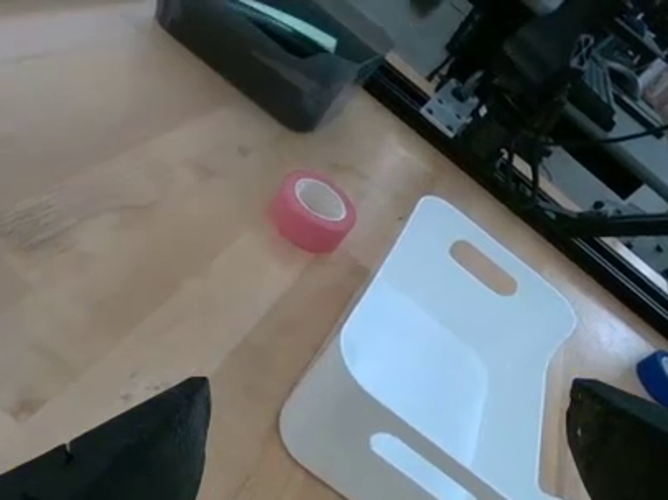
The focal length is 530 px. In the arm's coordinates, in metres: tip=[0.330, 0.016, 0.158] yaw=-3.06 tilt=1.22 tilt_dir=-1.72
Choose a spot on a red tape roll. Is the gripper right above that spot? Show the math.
Red tape roll: pixel (315, 211)
Spot straight below the gripper: below the picture
Gap right in the picture ≈ 0.052 m
Gap up in the picture ≈ 0.272 m
Picture right, in the arm's axes = (cos(yaw), sin(yaw)) = (cos(-3.06), sin(-3.06)) = (-0.997, -0.082)
Picture up, in the arm's axes = (-sin(yaw), cos(yaw)) = (0.082, -0.997)
Move = gap right × picture right + gap up × picture up = 0.052 × (-0.997, -0.082) + 0.272 × (0.082, -0.997) = (-0.030, -0.275) m
Target = tip + move = (0.330, 0.016) + (-0.030, -0.275) = (0.300, -0.259) m
Distance to move = √((-0.030)² + (-0.275)²) = 0.277 m
Lined up (within 0.02 m)? 0.277 ≥ 0.02, so no
